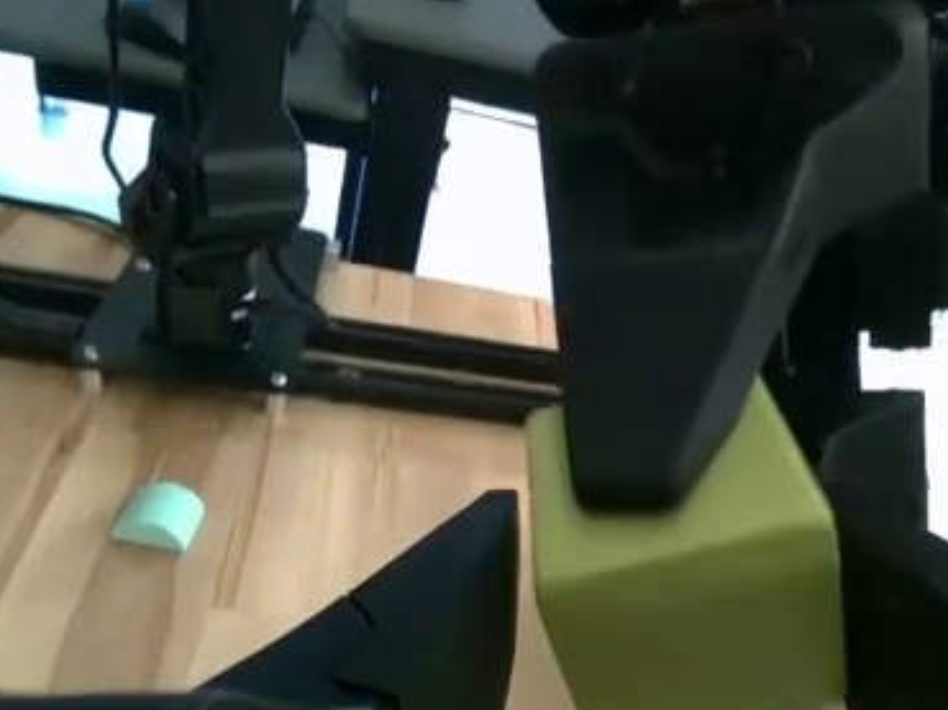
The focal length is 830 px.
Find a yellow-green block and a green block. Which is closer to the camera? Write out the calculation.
Yellow-green block: at (687, 595), depth ≈ 8.7 cm
Green block: at (157, 521), depth ≈ 43.0 cm
Depths: 8.7 < 43.0
Answer: yellow-green block
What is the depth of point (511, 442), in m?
0.581
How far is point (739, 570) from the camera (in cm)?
8.6
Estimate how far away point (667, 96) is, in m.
0.138
